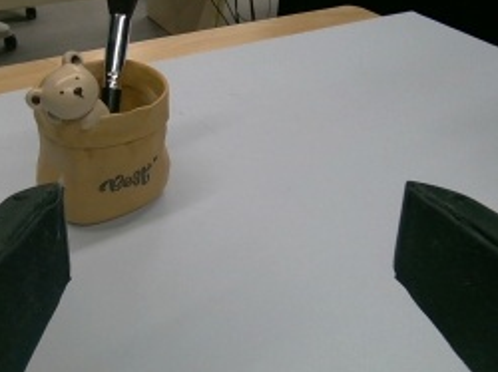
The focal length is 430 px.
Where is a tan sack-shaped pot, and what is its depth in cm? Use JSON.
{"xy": [104, 156], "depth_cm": 23.8}
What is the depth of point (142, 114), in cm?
23.6
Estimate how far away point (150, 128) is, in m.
0.245
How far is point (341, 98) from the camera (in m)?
0.414
